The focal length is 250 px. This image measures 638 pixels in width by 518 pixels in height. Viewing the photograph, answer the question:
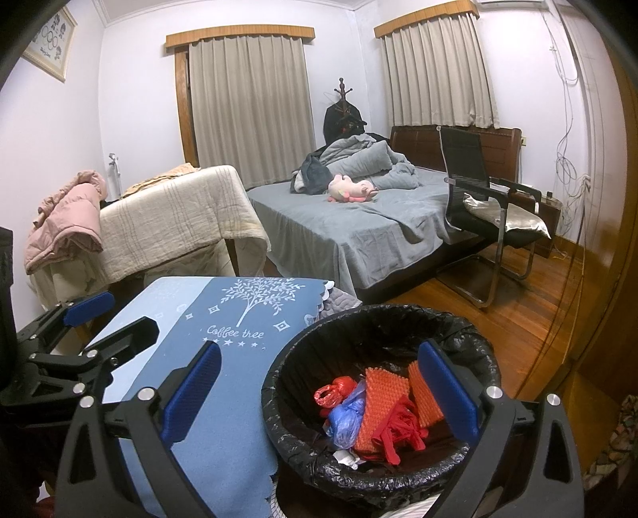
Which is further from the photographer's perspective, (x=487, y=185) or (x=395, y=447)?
(x=487, y=185)

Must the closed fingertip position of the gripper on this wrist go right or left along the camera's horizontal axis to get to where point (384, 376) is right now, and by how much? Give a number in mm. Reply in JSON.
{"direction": "right", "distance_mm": 109}

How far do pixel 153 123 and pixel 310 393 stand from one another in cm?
296.2

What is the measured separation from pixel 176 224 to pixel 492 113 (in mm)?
2762

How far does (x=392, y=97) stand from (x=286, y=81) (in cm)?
139.4

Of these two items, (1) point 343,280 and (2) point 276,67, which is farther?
(2) point 276,67

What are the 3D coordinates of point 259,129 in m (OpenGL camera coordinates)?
(-0.702, 1.676, -2.488)

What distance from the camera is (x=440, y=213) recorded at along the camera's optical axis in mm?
1251

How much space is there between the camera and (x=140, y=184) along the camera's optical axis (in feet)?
2.67

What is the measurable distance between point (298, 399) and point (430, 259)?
123.3 centimetres

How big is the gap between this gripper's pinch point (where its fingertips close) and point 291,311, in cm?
37.4

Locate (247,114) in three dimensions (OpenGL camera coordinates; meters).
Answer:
(-0.829, 1.823, -2.334)

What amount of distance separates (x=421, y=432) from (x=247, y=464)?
10.41 inches

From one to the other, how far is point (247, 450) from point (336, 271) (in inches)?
32.26

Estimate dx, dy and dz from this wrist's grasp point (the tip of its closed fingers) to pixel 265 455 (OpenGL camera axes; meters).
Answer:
(-0.072, -0.208, -0.124)

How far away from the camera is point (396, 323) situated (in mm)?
440

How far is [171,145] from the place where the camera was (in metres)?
2.09

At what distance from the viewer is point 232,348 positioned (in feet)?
1.38

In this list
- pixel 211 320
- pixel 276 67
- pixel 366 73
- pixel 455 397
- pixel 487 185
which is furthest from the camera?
pixel 366 73

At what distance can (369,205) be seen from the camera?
126.3cm

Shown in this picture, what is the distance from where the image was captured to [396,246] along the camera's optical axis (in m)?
1.14

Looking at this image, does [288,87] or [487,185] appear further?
[288,87]

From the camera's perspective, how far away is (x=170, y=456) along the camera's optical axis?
0.04m

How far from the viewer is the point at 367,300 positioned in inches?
46.13

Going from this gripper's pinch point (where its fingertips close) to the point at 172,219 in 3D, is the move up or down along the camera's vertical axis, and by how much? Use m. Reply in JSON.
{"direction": "up", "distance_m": 0.223}

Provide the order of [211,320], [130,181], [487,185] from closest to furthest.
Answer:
[211,320] → [487,185] → [130,181]

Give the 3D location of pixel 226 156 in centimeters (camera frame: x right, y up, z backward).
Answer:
(-104.8, 130.5, -243.0)
